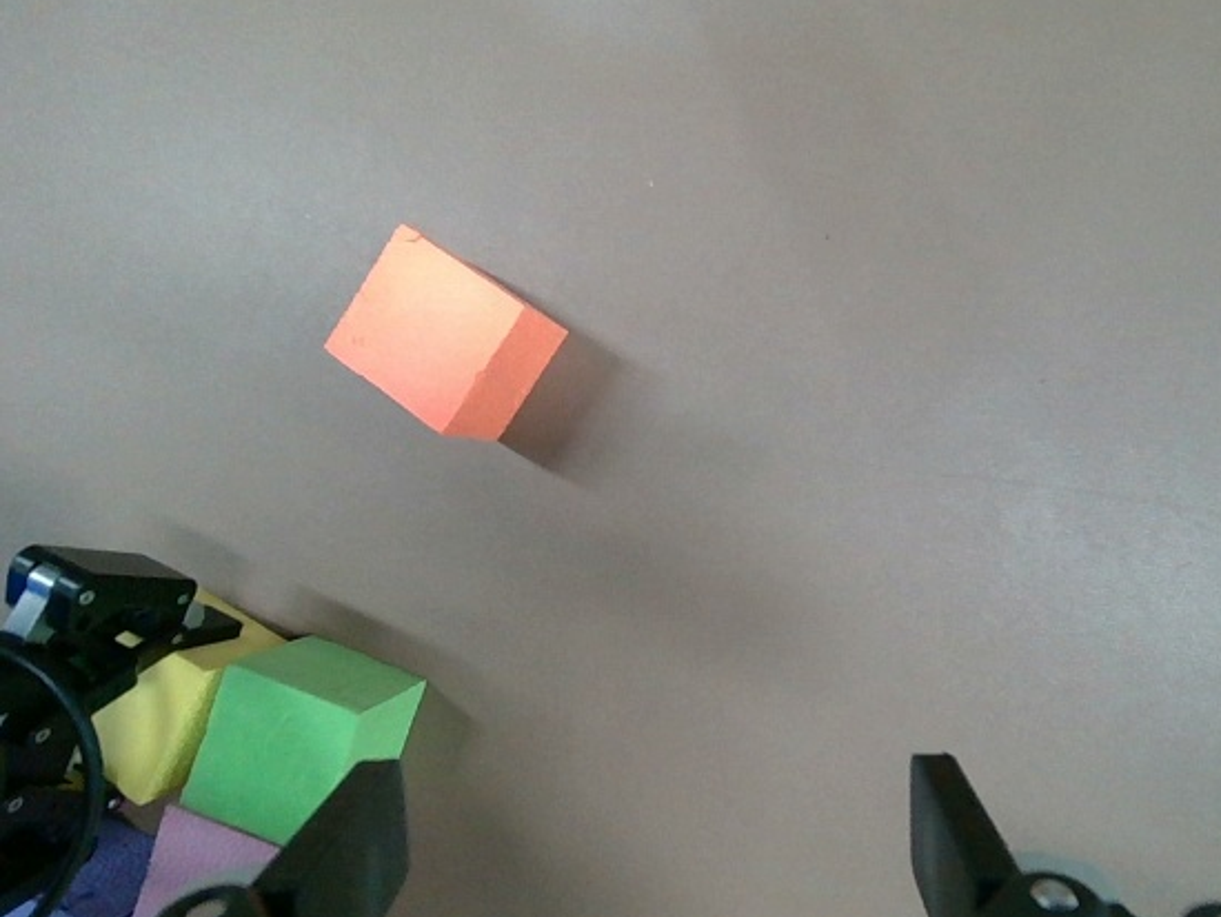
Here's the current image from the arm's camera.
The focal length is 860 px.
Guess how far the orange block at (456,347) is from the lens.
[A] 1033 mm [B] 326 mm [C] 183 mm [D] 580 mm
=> [B] 326 mm
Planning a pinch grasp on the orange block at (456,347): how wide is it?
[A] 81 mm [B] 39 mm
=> [A] 81 mm
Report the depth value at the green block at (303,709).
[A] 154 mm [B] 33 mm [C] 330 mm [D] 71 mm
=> [C] 330 mm
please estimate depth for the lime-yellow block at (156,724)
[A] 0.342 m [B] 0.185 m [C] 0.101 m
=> [A] 0.342 m
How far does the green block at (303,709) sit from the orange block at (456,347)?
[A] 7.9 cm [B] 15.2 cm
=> [B] 15.2 cm
